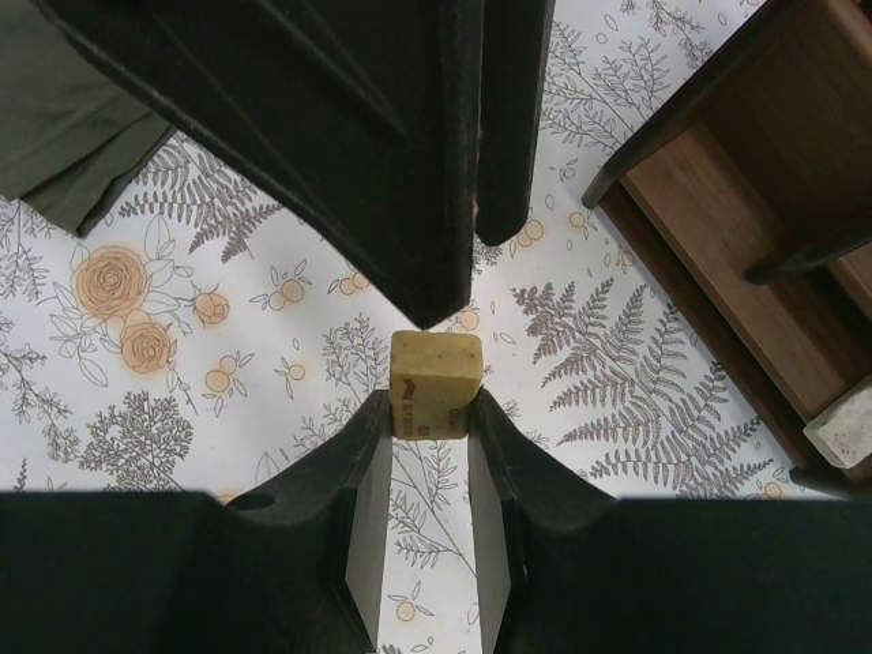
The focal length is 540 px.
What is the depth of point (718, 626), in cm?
2.9
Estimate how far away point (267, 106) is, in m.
0.085
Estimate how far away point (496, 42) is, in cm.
11.2
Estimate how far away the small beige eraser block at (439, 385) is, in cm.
12.5
